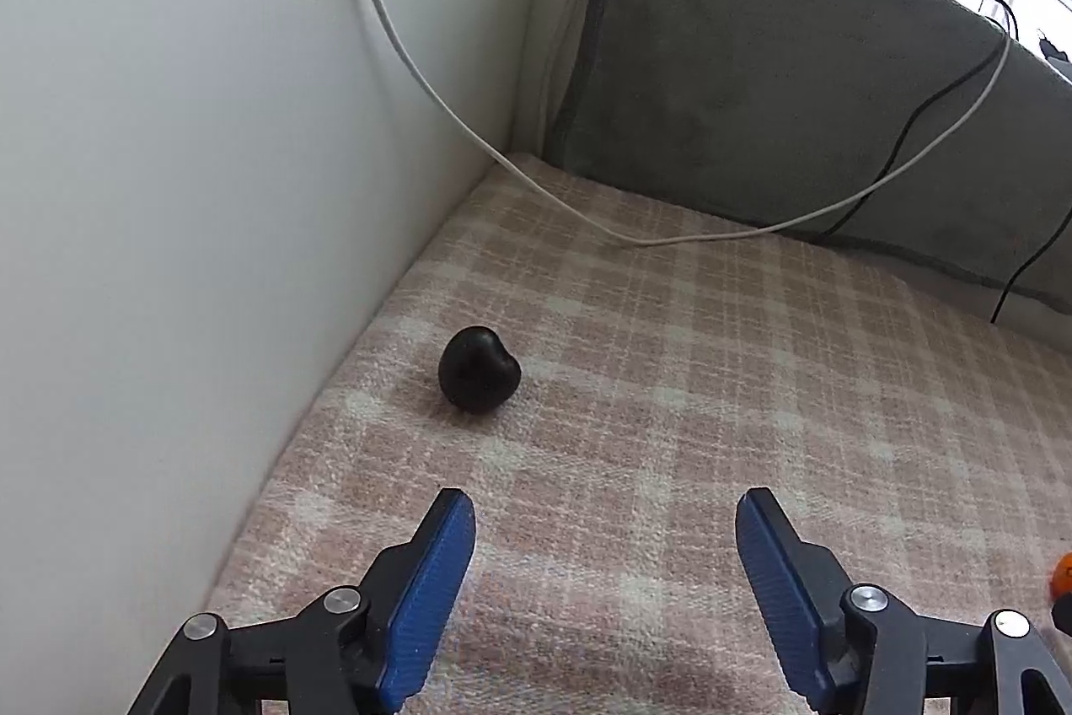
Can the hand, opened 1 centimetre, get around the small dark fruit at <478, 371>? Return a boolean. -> false
